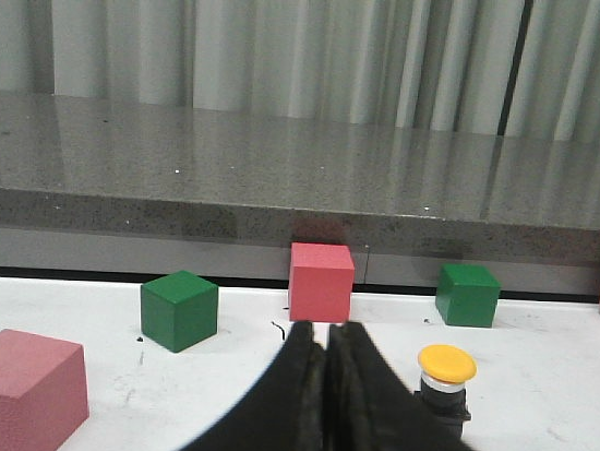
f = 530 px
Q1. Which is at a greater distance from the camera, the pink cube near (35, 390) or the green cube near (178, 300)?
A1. The green cube.

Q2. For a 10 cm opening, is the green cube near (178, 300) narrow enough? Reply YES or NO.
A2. YES.

